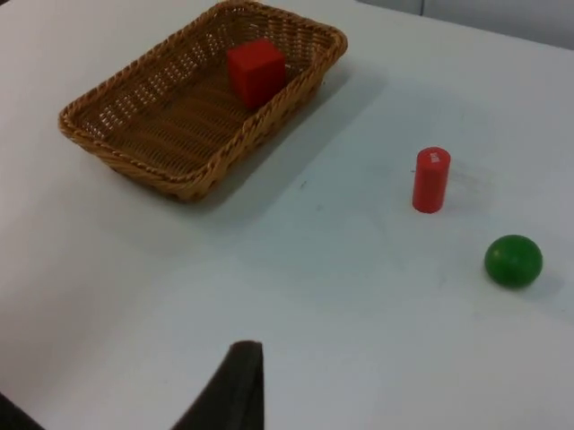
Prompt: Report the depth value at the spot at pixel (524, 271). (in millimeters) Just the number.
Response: 440

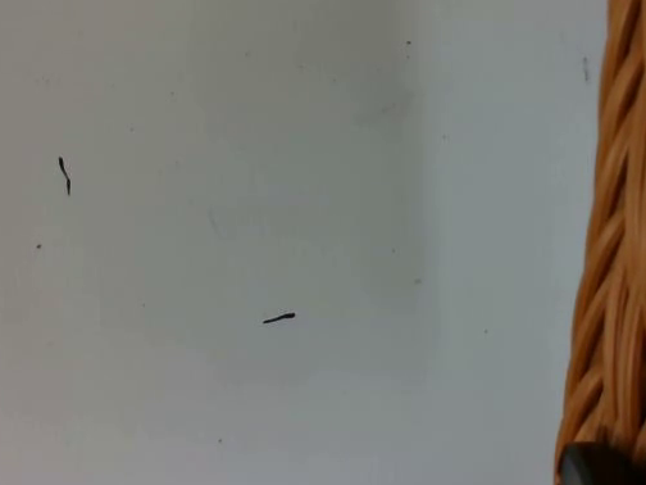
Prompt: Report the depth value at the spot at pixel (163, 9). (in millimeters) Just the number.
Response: 293

